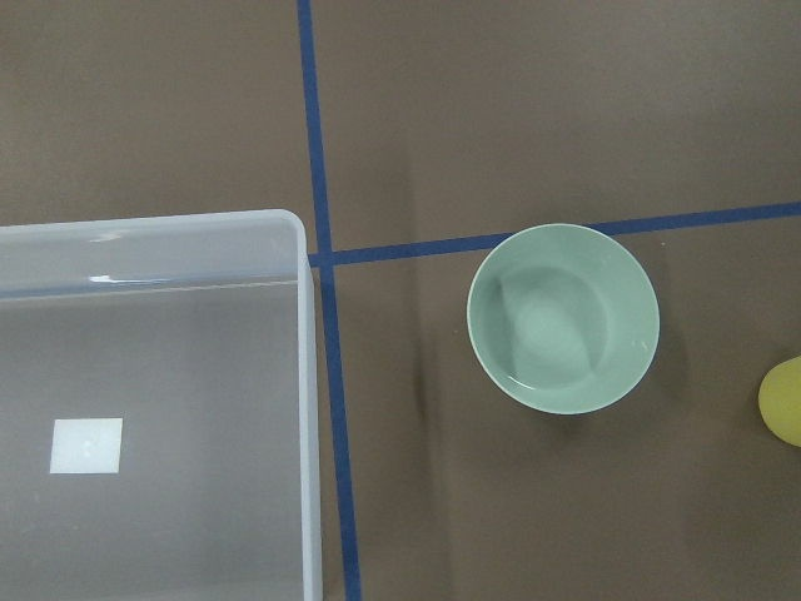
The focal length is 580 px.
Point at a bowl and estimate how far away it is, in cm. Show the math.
Pixel: (563, 309)
Edge pixels: (467, 319), (658, 319)
Apparent size = 658 - 467 = 191 px
Physical size ~ 11.9 cm
Distance = focal length * physical size / apparent size = 580 * 11.9 / 191 = 36.1 cm
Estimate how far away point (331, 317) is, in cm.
39.4
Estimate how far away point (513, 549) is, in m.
0.37
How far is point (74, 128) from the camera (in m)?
0.41
